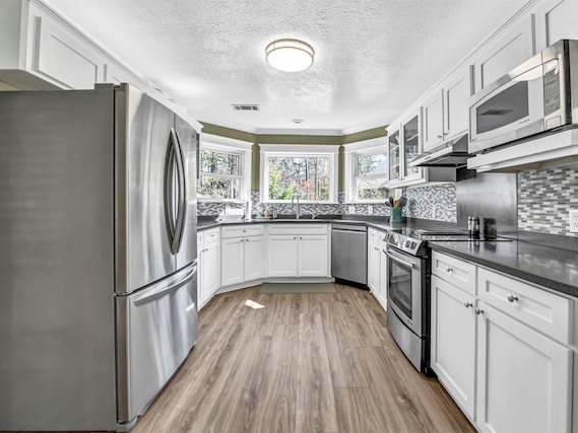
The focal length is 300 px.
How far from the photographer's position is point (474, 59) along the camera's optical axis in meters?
2.10

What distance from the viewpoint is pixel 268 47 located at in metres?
2.34

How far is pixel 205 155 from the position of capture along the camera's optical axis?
4.51 metres

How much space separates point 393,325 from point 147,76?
10.6 ft

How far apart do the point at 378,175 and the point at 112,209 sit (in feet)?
12.7

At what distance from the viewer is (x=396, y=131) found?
3.66 m

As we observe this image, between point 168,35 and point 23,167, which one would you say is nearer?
point 23,167

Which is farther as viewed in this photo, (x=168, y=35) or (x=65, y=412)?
(x=168, y=35)

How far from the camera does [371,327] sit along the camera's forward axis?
2.83m

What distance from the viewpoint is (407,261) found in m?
2.17

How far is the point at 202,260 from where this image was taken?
325 cm

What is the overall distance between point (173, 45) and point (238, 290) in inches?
115

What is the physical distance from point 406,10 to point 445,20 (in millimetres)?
316

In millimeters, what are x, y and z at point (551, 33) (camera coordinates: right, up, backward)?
(1305, 910, -1484)

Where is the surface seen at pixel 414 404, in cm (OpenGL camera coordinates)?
(73, -108, -173)

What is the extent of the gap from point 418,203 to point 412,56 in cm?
187

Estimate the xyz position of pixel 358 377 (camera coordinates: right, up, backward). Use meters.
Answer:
(0.46, -1.07, -2.00)

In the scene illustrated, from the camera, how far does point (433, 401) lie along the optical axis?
1753 mm

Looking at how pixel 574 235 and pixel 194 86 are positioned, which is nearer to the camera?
pixel 574 235

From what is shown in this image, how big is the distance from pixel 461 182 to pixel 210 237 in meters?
2.65

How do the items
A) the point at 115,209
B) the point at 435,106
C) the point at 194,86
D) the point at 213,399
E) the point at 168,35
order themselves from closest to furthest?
the point at 115,209, the point at 213,399, the point at 168,35, the point at 435,106, the point at 194,86

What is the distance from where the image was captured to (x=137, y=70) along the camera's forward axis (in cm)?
281

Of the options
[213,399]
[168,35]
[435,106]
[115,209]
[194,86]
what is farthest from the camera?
[194,86]
